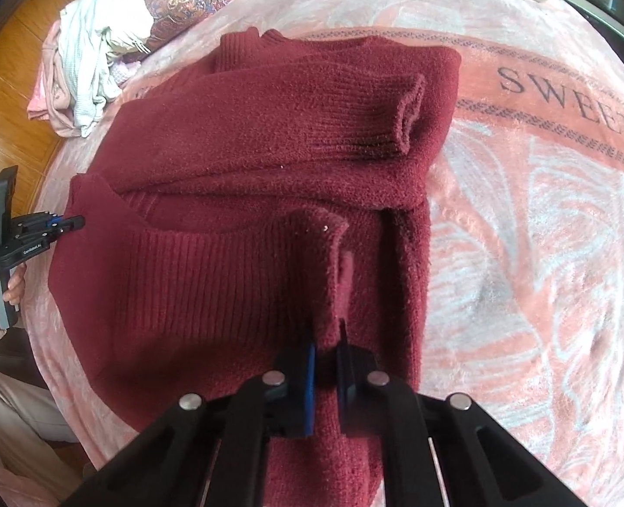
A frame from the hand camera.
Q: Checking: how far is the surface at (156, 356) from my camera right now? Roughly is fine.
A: Roughly 0.15 meters
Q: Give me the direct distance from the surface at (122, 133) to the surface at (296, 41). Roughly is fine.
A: Roughly 0.26 meters
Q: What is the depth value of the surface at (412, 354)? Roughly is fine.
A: Roughly 0.11 meters
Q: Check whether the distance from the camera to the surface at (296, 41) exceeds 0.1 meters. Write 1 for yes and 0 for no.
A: 1
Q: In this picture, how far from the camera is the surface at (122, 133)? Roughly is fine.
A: Roughly 0.28 meters
